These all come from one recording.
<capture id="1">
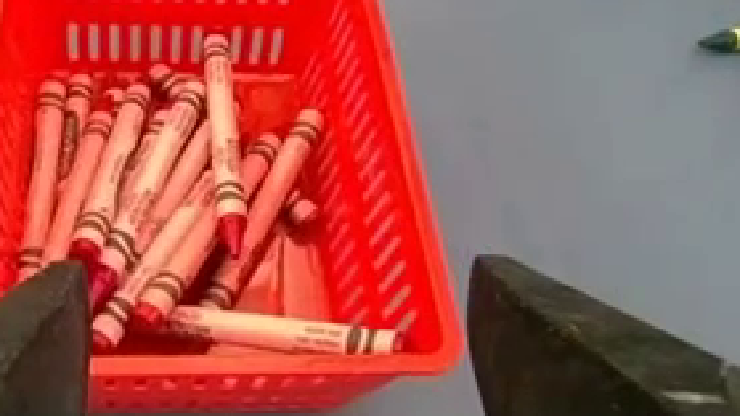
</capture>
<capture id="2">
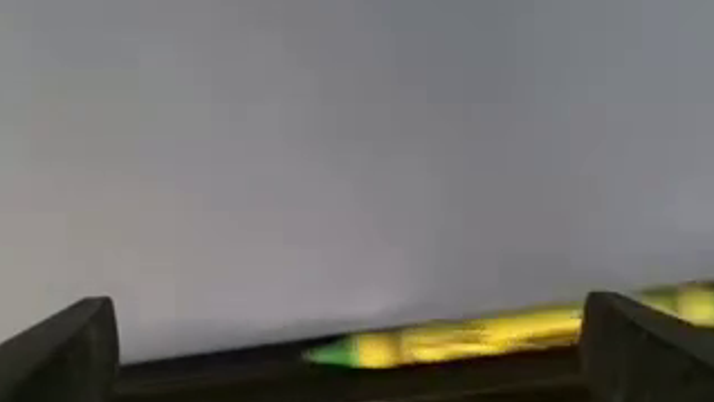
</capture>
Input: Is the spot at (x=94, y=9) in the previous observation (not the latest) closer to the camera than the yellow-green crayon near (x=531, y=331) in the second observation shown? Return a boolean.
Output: false
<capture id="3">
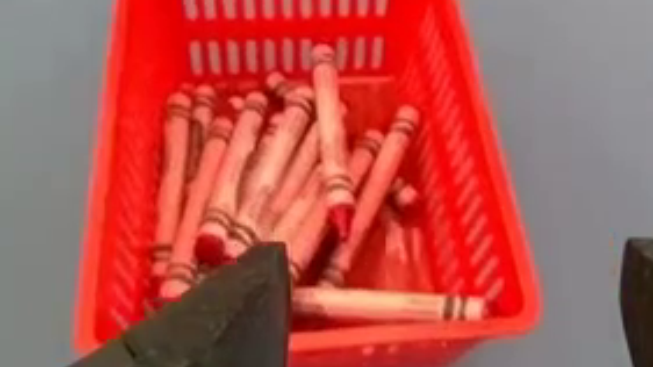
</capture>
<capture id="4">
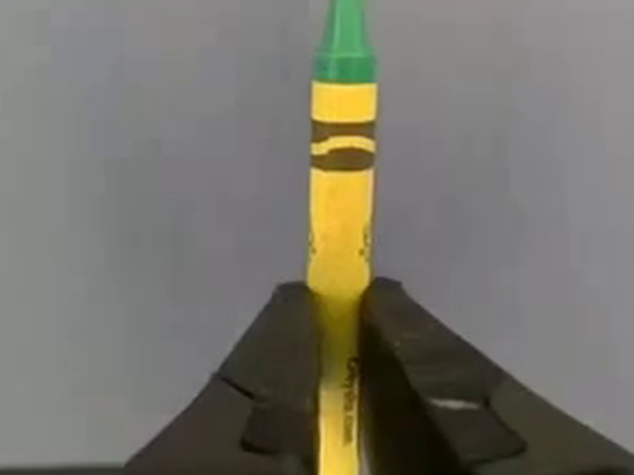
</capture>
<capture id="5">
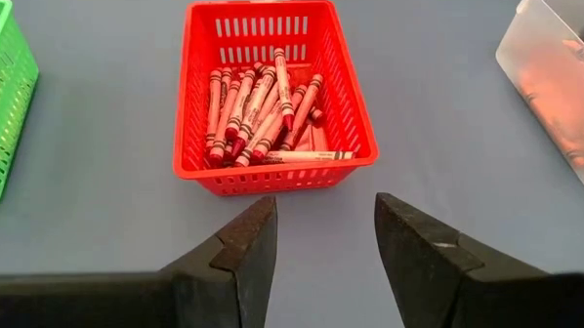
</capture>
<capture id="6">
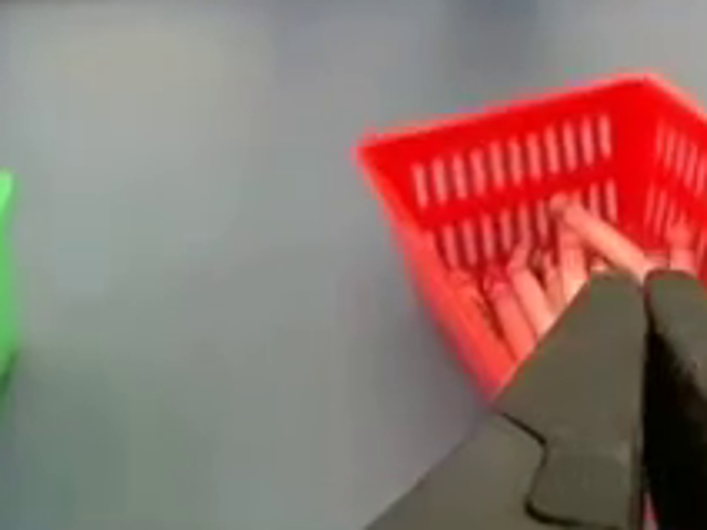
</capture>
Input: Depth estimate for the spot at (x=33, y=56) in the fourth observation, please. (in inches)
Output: 4.4 inches
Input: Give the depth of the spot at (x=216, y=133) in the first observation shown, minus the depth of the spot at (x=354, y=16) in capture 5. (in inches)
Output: -3.2 inches
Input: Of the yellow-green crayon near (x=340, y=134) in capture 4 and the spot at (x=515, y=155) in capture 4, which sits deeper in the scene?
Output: the spot at (x=515, y=155) in capture 4
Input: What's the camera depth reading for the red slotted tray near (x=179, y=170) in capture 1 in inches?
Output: 9.7 inches
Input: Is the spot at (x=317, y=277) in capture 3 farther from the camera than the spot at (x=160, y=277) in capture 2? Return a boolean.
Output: true
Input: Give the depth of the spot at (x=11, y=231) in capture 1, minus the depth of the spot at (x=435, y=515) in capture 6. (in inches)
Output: 6.0 inches
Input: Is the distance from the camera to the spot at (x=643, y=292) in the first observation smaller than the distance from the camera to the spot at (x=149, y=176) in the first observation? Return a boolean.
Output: false
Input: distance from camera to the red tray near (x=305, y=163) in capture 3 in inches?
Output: 10.0 inches
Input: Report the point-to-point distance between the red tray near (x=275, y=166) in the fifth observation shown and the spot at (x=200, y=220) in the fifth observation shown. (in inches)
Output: 2.9 inches
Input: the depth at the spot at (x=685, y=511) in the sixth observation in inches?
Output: 3.3 inches
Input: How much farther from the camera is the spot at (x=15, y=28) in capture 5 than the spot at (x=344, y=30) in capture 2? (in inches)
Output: 4.9 inches
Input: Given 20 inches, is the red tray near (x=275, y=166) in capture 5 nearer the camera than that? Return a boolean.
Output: true
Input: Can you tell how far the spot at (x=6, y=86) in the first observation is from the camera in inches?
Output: 8.7 inches
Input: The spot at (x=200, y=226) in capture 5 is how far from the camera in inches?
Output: 8.3 inches
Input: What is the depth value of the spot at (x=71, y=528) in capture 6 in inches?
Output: 12.4 inches
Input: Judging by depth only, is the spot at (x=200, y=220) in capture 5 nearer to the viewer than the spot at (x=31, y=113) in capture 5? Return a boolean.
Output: true
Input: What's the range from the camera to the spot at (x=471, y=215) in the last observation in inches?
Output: 14.4 inches
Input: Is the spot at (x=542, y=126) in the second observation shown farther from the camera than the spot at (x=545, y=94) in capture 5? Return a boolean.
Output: false
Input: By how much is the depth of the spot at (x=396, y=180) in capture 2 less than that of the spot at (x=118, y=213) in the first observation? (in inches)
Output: 3.8 inches
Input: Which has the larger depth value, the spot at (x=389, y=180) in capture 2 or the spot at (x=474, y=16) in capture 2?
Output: the spot at (x=389, y=180) in capture 2
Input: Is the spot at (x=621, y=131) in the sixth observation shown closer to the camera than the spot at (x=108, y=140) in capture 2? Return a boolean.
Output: false
